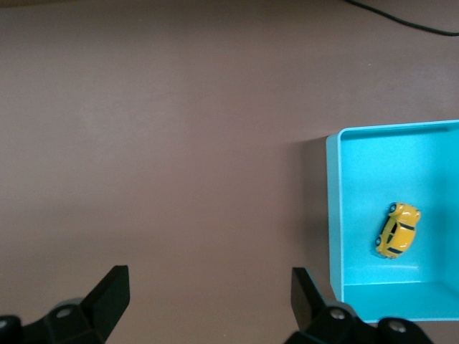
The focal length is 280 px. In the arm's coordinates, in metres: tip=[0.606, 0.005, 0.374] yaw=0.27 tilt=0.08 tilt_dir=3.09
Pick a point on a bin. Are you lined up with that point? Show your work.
Bin: pixel (333, 208)
Where the gripper would land: (238, 185)
Error right in the picture ≈ 0.174 m
Error up in the picture ≈ -0.037 m
Picture right, in the arm's axes = (cos(yaw), sin(yaw)) = (cos(0.27), sin(0.27)) = (0.964, 0.267)
Picture up, in the arm's axes = (-sin(yaw), cos(yaw)) = (-0.267, 0.964)
Move = error right × picture right + error up × picture up = 0.174 × (0.964, 0.267) + (-0.037) × (-0.267, 0.964) = (0.178, 0.011) m
New position = tip + move = (0.606, 0.005) + (0.178, 0.011) = (0.784, 0.016) m
Distance to move = √(0.178² + 0.011²) = 0.178 m
Lined up (within 0.02 m)? 0.178 ≥ 0.02, so no
